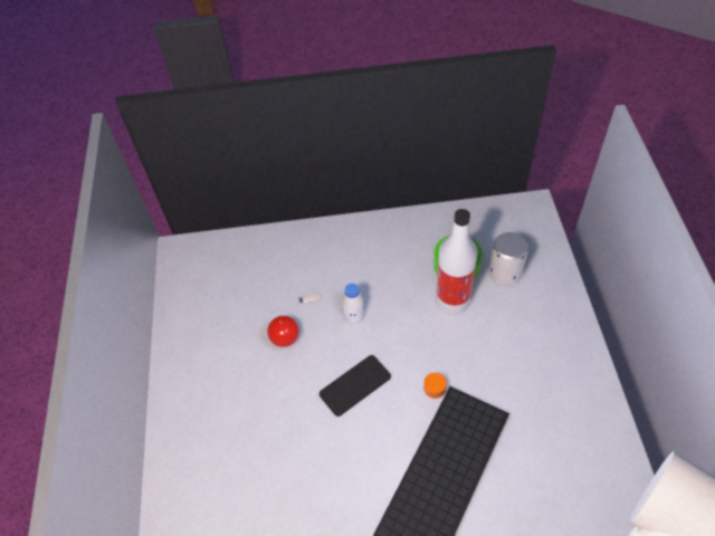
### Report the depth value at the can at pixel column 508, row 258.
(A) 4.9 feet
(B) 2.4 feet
A

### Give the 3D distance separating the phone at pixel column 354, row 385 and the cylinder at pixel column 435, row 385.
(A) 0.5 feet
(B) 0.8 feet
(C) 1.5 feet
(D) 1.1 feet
A

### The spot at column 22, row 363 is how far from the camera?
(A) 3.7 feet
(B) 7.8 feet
B

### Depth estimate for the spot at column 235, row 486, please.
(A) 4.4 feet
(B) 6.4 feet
A

